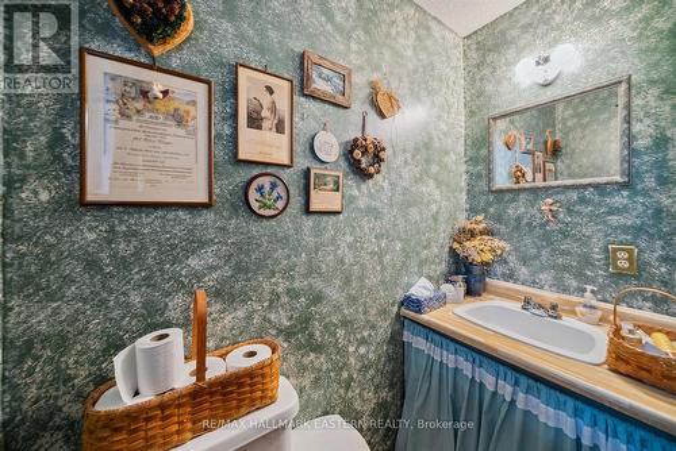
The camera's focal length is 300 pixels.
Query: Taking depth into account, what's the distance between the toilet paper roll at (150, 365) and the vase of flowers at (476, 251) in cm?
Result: 100.4
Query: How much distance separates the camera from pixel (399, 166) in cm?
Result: 102.0
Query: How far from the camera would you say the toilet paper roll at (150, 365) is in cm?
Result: 50.5
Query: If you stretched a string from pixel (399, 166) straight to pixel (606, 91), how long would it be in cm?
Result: 62.0
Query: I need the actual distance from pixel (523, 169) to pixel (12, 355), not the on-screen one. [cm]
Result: 138.7
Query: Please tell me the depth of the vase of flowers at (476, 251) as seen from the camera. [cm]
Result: 108.2
